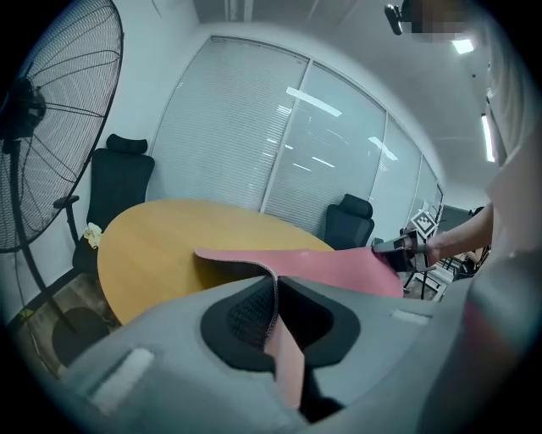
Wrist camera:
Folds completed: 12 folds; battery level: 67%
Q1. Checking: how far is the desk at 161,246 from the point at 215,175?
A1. 80.8 cm.

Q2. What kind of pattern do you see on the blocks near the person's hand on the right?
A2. They have black and white square markings, like printed tags.

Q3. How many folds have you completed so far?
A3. I have completed 12 folds.

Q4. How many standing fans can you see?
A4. I can see one standing fan.

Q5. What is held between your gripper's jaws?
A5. A pink sheet of material

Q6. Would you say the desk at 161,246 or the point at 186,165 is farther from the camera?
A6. The point at 186,165.

